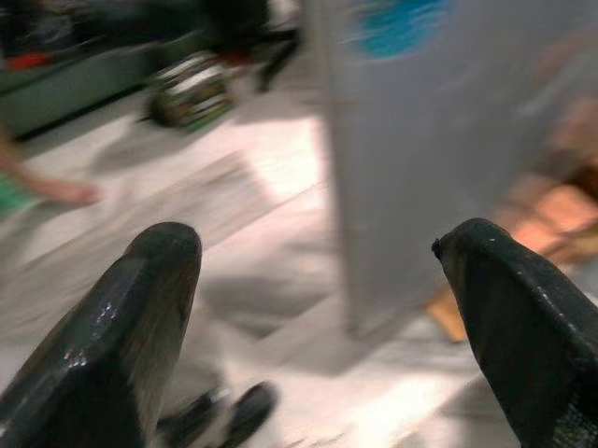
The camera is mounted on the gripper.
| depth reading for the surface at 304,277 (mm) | 911 |
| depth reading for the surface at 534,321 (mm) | 65 |
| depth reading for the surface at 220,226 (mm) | 1060 |
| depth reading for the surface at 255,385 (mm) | 789 |
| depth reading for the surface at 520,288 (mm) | 69 |
